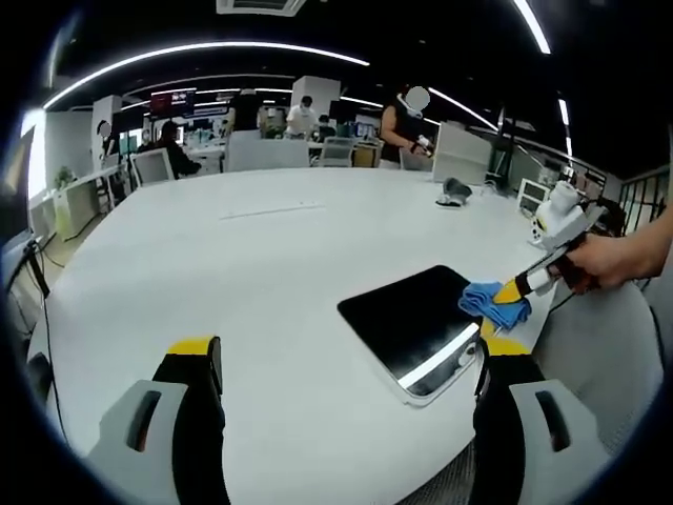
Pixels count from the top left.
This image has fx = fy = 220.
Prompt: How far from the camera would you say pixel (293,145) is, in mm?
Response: Maybe 1202 millimetres.

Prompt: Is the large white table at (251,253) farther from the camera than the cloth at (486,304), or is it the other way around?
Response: The large white table is farther.

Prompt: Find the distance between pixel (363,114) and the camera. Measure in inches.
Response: It's 184.5 inches away.

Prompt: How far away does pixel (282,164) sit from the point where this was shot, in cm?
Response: The depth is 120.3 centimetres.

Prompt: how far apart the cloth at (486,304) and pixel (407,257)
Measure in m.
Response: I'd say 0.181 metres.

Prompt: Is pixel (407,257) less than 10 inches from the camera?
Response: No.

